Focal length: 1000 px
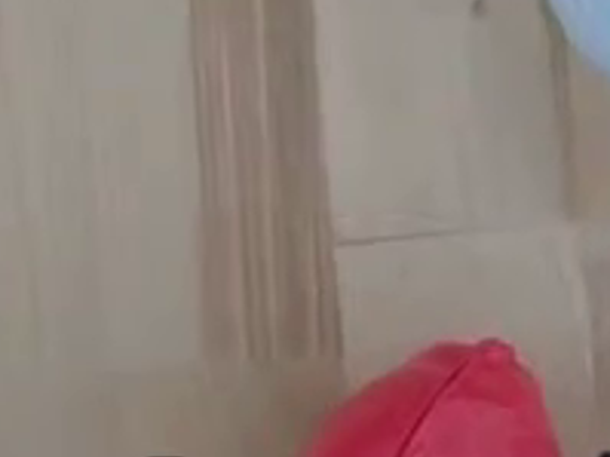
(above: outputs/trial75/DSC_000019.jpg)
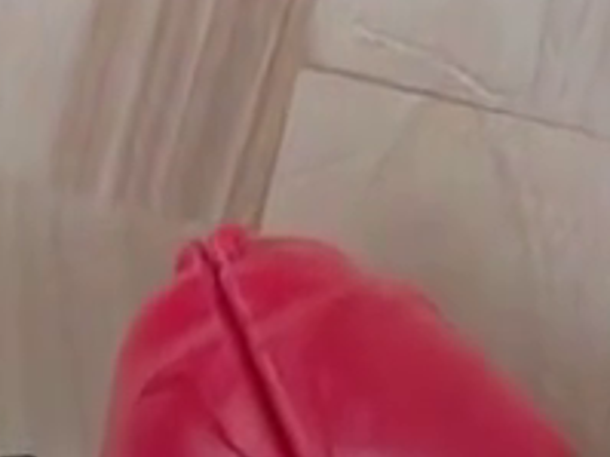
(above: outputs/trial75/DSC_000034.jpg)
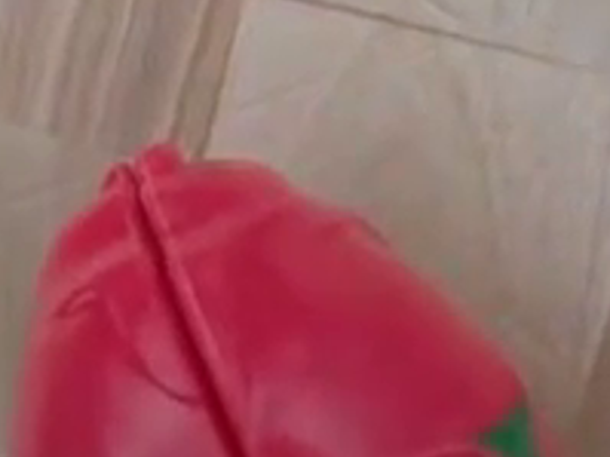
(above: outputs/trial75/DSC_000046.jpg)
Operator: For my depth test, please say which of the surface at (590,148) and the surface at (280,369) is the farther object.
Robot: The surface at (590,148).
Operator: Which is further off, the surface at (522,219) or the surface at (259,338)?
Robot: The surface at (522,219).
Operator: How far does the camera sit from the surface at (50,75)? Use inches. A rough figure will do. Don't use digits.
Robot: Four inches.
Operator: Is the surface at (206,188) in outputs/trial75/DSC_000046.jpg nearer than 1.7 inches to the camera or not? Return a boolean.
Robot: False
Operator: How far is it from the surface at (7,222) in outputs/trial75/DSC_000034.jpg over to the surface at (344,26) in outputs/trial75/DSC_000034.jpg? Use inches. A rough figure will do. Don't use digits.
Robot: Two inches.
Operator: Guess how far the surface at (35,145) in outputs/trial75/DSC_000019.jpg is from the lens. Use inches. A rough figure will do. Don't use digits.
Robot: Eight inches.
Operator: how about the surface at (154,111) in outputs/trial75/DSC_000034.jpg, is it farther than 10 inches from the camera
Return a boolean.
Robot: False
